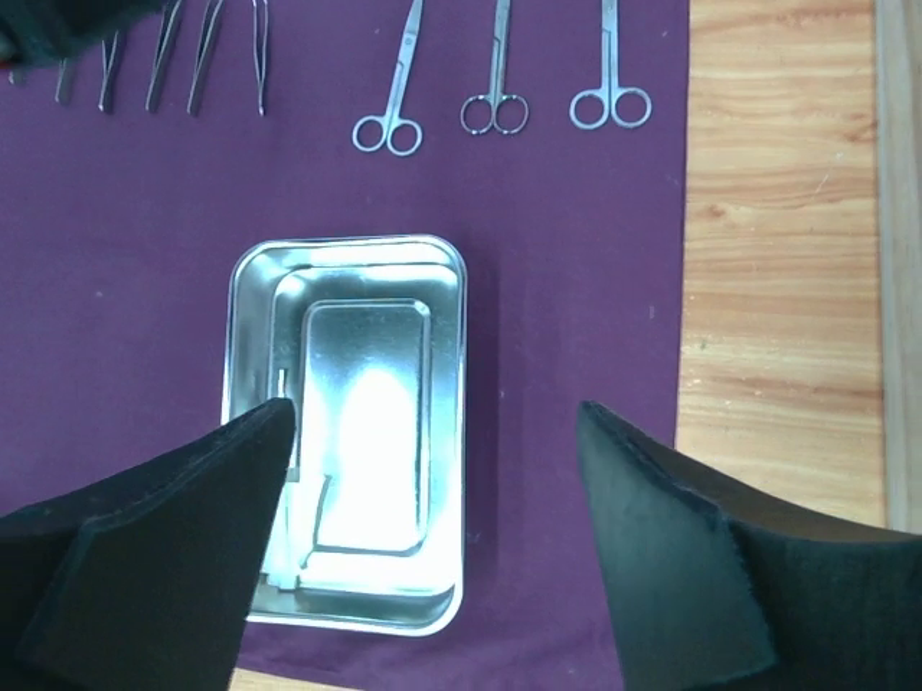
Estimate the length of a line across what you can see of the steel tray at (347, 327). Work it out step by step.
Physical size ≈ 23.8 cm
Edge pixels: (341, 628), (346, 240)
Apparent size = √((346 − 341)² + (628 − 240)²) = 388 px
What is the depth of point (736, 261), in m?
0.358
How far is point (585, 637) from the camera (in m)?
0.342
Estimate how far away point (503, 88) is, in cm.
39.8
